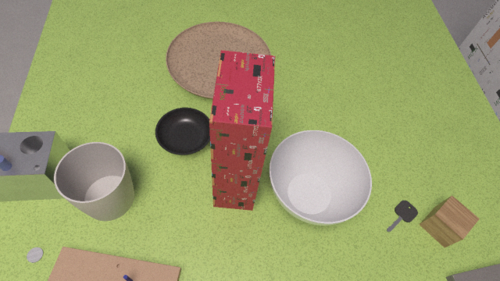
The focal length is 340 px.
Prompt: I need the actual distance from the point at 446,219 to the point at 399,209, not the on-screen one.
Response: 5.9 centimetres

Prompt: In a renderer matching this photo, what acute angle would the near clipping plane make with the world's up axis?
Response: 58°

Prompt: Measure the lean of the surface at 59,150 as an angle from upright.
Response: 0°

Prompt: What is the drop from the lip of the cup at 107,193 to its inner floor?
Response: 7.6 centimetres

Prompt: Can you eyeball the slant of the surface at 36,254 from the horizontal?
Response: 0°

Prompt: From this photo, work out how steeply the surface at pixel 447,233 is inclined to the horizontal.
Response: 90°

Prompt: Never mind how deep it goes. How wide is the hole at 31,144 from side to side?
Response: 2.5 centimetres

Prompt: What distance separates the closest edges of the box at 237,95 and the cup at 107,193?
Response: 9.9 centimetres

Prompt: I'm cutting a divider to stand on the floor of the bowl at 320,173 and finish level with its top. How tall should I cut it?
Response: 6.3 centimetres

